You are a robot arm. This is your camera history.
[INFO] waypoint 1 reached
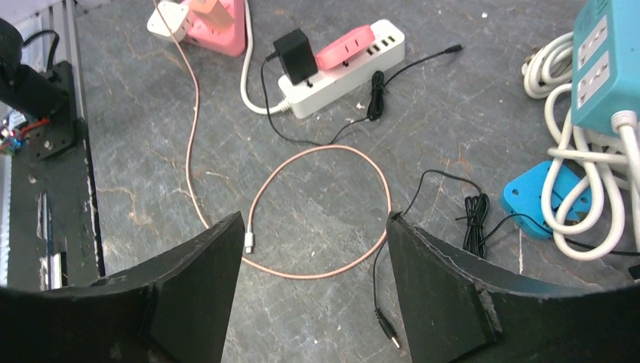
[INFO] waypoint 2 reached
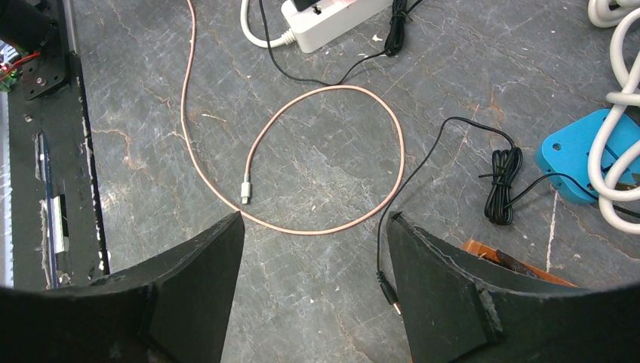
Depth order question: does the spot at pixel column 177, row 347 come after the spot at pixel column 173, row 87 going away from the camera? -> No.
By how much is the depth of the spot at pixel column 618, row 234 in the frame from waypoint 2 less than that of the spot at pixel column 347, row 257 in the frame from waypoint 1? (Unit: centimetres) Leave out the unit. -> 9
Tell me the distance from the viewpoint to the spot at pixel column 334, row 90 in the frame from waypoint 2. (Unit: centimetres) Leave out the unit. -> 33
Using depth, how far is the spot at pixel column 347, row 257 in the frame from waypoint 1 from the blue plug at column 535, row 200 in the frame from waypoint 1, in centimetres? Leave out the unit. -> 18
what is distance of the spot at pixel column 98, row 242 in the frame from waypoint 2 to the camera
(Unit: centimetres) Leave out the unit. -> 35
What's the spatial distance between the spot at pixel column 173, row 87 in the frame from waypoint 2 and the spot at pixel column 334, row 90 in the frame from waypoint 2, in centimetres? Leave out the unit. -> 20
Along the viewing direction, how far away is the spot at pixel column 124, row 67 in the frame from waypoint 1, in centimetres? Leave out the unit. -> 52
